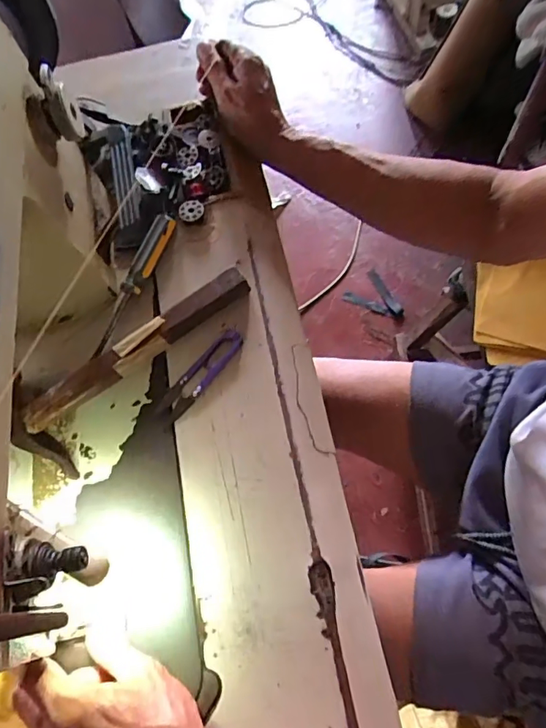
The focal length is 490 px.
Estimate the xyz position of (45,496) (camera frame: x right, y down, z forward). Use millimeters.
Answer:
(-185, 108, 396)

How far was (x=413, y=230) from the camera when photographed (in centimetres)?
49.6

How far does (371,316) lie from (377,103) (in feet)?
2.661

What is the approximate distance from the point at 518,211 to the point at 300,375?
228 millimetres

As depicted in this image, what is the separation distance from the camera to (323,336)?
4.525 feet

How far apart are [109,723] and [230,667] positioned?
92mm

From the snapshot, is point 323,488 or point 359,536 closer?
point 323,488

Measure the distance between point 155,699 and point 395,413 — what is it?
39.6 cm

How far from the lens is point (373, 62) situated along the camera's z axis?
1736 millimetres

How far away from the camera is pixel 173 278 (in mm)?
480

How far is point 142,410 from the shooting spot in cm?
41.9

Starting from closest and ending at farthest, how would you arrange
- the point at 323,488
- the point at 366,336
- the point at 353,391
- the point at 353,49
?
the point at 323,488
the point at 353,391
the point at 366,336
the point at 353,49

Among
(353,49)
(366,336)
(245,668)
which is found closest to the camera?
(245,668)

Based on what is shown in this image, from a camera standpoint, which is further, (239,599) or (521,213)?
(521,213)

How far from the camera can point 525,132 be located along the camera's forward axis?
3.041ft

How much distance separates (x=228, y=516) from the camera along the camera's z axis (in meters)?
0.376

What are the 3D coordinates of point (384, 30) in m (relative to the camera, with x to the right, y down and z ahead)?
(0.424, -1.273, 1.863)

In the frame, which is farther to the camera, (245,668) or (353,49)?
(353,49)

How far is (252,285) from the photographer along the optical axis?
1.476 feet

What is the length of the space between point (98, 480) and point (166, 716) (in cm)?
18.0

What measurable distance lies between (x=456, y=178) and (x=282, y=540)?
0.362m

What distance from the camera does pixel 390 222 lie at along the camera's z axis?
20.03 inches

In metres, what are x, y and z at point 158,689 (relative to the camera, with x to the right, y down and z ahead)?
(-0.068, 0.194, 0.291)
